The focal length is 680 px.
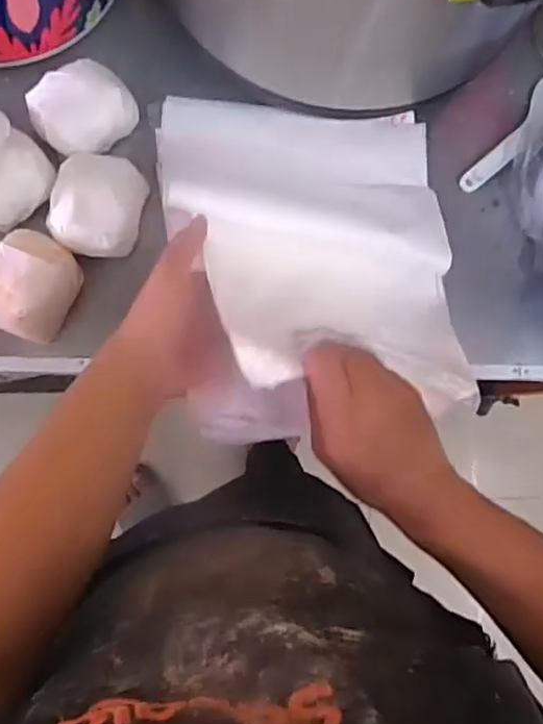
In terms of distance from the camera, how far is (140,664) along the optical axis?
341 millimetres

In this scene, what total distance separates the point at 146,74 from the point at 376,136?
23.6 cm

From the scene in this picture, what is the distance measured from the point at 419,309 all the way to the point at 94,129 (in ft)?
1.06

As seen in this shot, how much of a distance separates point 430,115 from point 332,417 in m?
0.35

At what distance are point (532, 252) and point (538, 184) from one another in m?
0.06

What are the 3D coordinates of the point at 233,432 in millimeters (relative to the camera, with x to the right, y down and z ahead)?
(-33, 61, 585)

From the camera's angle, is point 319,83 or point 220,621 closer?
point 220,621

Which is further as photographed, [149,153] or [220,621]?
[149,153]

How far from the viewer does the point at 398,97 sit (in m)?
0.65

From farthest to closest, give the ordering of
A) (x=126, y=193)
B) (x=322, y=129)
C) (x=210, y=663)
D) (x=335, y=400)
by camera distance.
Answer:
(x=322, y=129), (x=126, y=193), (x=335, y=400), (x=210, y=663)

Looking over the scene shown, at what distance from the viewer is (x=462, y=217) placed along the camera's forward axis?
2.216 feet

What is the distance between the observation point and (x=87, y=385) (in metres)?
0.45

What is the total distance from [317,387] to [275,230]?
0.629 ft

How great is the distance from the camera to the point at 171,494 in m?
1.37

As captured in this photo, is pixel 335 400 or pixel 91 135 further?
pixel 91 135

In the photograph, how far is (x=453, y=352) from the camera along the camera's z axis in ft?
1.96

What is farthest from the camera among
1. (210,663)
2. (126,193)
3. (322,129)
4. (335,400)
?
(322,129)

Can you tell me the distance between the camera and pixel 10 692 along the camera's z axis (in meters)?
0.35

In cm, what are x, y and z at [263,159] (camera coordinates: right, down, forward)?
(-0.9, -20.0, 67.0)

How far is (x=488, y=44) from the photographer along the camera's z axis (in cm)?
63.3

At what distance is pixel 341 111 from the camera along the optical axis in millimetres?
656

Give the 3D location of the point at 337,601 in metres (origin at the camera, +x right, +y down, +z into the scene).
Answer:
(0.038, 0.140, 0.403)

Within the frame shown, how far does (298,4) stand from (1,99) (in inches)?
11.38
